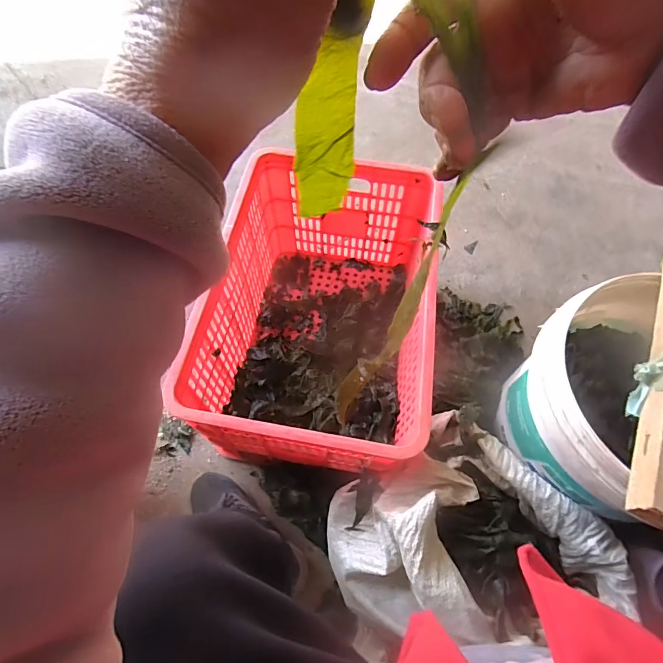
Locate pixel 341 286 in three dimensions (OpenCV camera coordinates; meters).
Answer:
(0.024, -0.107, 0.953)

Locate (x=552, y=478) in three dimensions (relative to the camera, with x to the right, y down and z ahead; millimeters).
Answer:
(309, 206, 565)

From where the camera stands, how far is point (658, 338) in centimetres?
47.7

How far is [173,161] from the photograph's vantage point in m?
0.107

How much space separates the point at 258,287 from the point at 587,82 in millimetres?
763

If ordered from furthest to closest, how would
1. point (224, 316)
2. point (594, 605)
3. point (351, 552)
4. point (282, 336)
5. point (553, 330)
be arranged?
point (282, 336)
point (224, 316)
point (351, 552)
point (553, 330)
point (594, 605)

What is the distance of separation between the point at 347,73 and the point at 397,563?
0.544 m

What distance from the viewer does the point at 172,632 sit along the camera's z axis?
0.280 meters

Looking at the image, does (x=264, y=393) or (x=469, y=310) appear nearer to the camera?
(x=264, y=393)

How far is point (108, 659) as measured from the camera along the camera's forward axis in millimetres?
140

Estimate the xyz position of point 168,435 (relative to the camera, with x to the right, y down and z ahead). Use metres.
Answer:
(-0.317, 0.204, 0.786)

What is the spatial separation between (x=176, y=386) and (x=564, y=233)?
1.040 m

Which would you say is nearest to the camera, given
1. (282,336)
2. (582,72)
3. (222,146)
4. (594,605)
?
(222,146)

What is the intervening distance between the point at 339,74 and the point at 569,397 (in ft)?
1.421

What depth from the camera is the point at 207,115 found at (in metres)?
0.117

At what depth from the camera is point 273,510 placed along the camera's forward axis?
73.2 centimetres

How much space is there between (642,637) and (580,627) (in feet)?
0.157

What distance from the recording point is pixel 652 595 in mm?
561

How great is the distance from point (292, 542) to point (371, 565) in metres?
0.214

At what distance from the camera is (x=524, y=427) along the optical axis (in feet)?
1.919

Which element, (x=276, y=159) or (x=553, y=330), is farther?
(x=276, y=159)

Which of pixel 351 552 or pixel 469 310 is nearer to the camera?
pixel 351 552

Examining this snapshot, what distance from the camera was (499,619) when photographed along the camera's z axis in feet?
1.607
